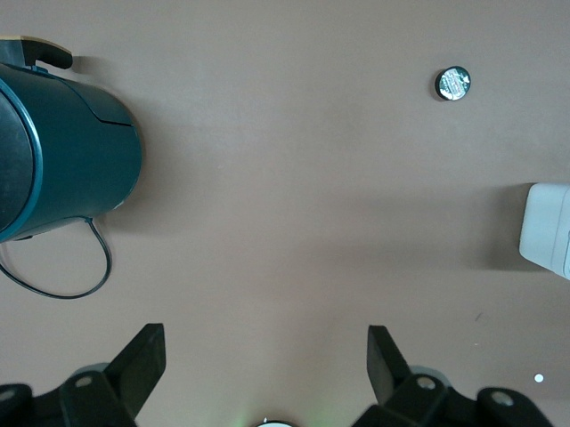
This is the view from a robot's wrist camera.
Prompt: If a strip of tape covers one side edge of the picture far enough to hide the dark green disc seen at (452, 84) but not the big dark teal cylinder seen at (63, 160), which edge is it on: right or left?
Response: Right.

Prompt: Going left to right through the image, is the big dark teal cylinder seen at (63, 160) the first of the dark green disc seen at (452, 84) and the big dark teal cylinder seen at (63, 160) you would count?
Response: Yes.

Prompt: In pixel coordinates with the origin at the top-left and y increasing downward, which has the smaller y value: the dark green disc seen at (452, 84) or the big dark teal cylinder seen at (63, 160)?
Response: The dark green disc.

